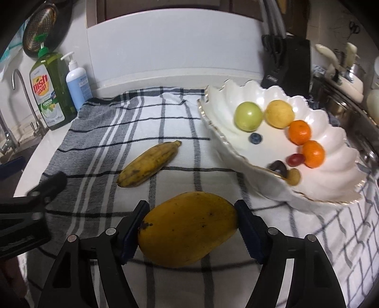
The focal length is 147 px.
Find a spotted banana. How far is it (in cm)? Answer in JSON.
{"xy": [148, 164], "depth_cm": 16.5}
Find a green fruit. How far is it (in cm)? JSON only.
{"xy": [248, 116], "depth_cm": 20.7}
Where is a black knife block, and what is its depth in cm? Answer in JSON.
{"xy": [286, 64], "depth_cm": 24.7}
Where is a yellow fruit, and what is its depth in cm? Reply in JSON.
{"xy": [279, 114], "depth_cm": 21.6}
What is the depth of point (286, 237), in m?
0.067
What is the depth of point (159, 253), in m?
0.072
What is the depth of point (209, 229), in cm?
8.7
